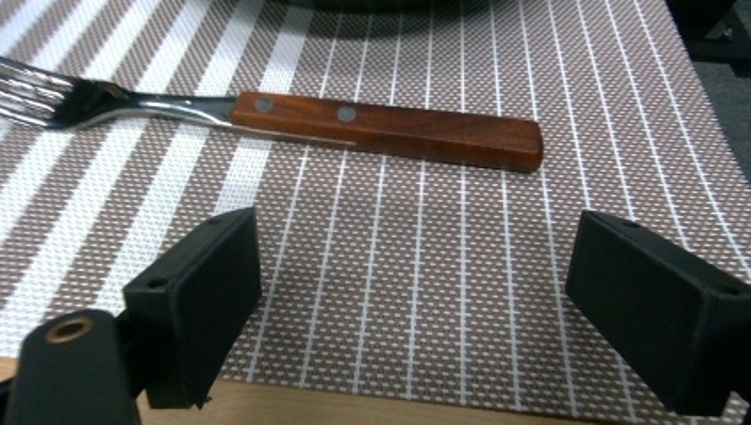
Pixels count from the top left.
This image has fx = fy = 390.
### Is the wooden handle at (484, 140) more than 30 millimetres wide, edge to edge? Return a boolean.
false

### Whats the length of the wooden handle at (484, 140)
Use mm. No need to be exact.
Along its longest axis, the wooden handle at (484, 140) measures 98 millimetres.

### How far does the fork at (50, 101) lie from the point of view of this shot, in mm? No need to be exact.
Measured from the camera, the fork at (50, 101) is 136 millimetres away.

